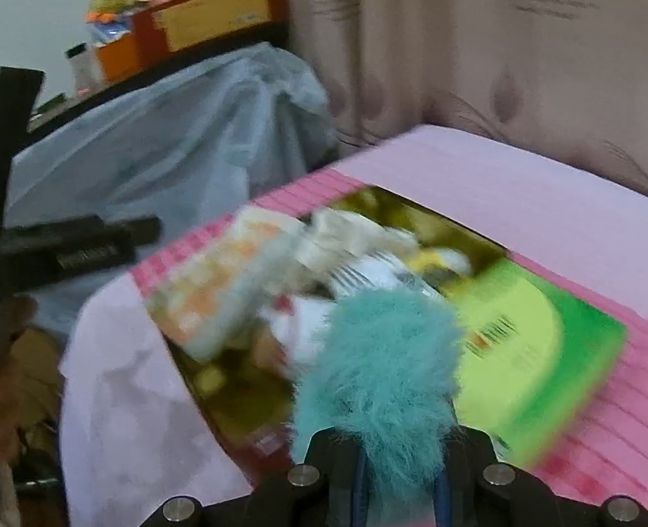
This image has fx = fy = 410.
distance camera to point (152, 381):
314 millimeters
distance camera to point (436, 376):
91 millimeters
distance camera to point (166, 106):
779 millimeters
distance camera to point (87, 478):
250 millimeters
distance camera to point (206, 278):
276 millimeters
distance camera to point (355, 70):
648 millimeters
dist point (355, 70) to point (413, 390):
665 millimeters
